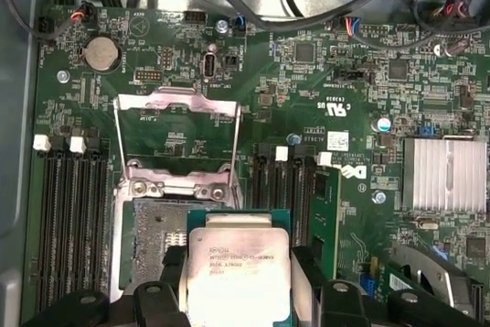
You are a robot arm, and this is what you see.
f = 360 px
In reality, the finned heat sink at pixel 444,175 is 1.8 inches wide.
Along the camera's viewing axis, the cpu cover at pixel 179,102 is 8.6 inches out.
